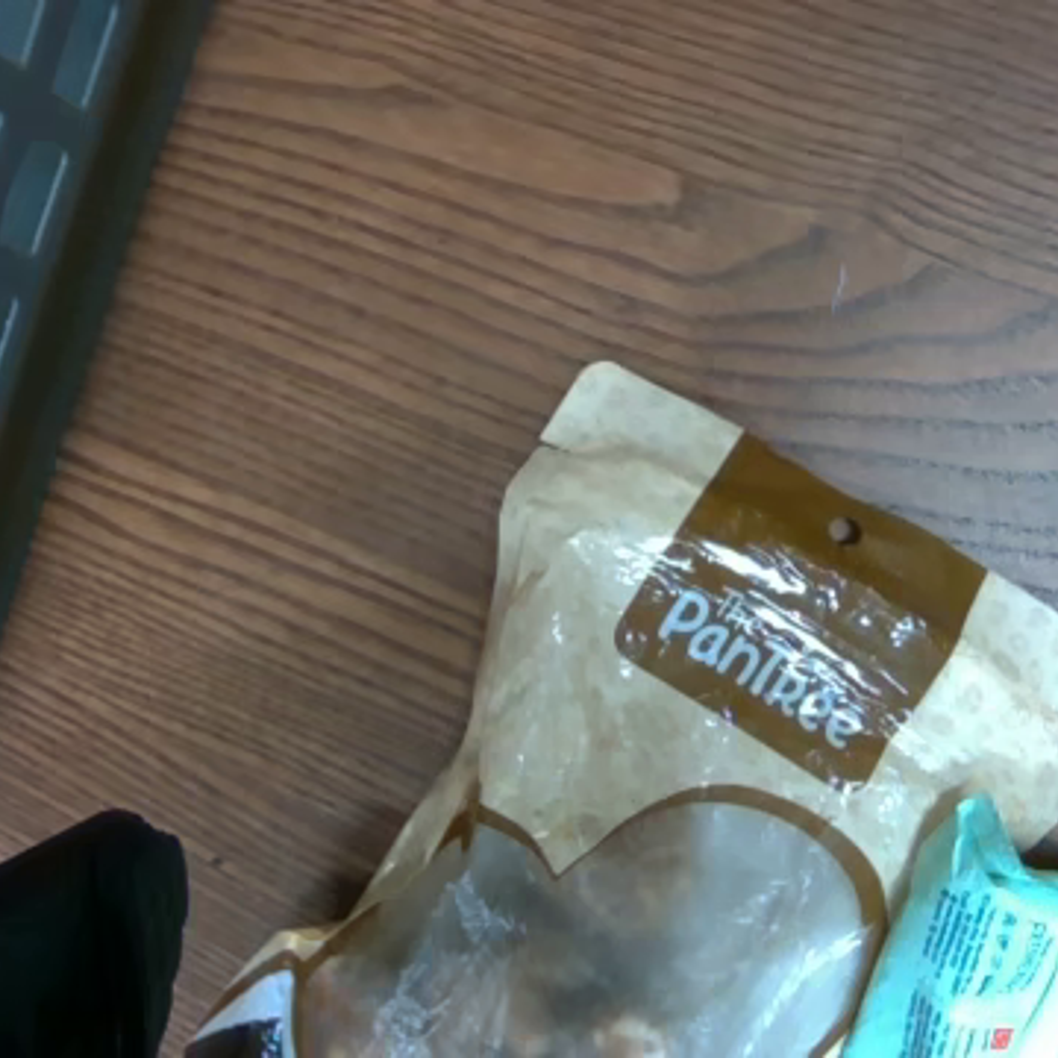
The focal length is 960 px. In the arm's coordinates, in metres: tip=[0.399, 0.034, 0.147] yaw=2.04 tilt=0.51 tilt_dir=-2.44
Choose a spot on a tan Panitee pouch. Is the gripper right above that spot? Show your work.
Tan Panitee pouch: pixel (774, 677)
Spot straight below the gripper: (690, 700)
Gap right in the picture ≈ 0.020 m
Gap up in the picture ≈ 0.006 m
Picture right, in the arm's axes = (cos(yaw), sin(yaw)) = (cos(2.04), sin(2.04)) = (-0.452, 0.892)
Picture up, in the arm's axes = (-sin(yaw), cos(yaw)) = (-0.892, -0.452)
Move = gap right × picture right + gap up × picture up = 0.020 × (-0.452, 0.892) + 0.006 × (-0.892, -0.452) = (-0.014, 0.015) m
New position = tip + move = (0.399, 0.034) + (-0.014, 0.015) = (0.385, 0.049) m
Length of the move = √((-0.014)² + 0.015²) = 0.021 m
Lined up (within 0.02 m)? 0.021 ≥ 0.02, so no
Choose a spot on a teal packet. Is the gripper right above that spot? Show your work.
Teal packet: pixel (983, 988)
Spot straight below the gripper: (690, 700)
Gap right in the picture ≈ 0.064 m
Gap up in the picture ≈ -0.059 m
Picture right, in the arm's axes = (cos(yaw), sin(yaw)) = (cos(2.04), sin(2.04)) = (-0.452, 0.892)
Picture up, in the arm's axes = (-sin(yaw), cos(yaw)) = (-0.892, -0.452)
Move = gap right × picture right + gap up × picture up = 0.064 × (-0.452, 0.892) + (-0.059) × (-0.892, -0.452) = (0.024, 0.084) m
New position = tip + move = (0.399, 0.034) + (0.024, 0.084) = (0.423, 0.118) m
Length of the move = √(0.024² + 0.084²) = 0.087 m
Lined up (within 0.02 m)? 0.087 ≥ 0.02, so no
